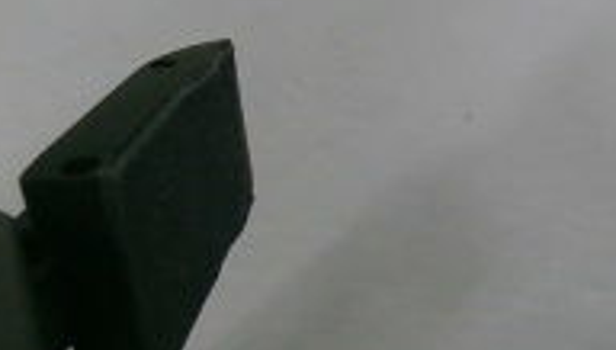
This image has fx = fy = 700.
| depth to the spot at pixel (49, 210) | 7.8 cm |
| depth to the spot at pixel (299, 4) | 16.0 cm |
| depth to the spot at pixel (158, 88) | 9.3 cm |
| depth to the spot at pixel (303, 30) | 15.7 cm |
